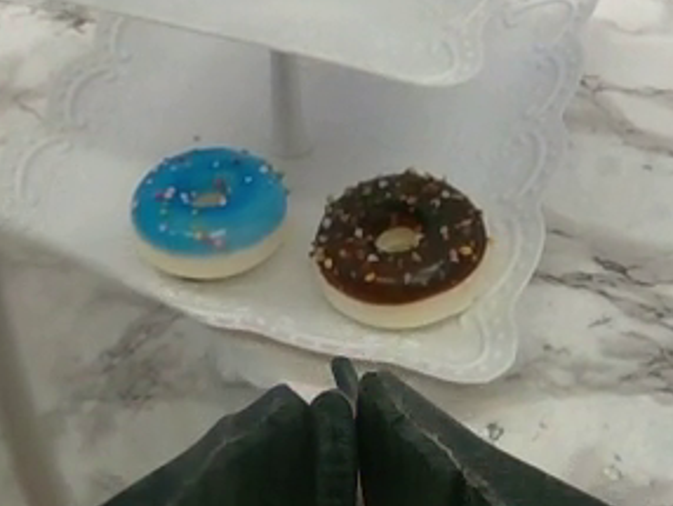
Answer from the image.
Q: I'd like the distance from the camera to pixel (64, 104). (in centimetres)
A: 47.1
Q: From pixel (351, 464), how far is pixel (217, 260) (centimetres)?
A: 25.4
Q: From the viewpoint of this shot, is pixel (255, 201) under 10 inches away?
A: No.
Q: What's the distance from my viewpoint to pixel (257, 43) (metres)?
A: 0.281
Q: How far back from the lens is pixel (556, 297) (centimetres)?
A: 38.5
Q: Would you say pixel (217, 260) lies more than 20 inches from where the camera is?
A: No.
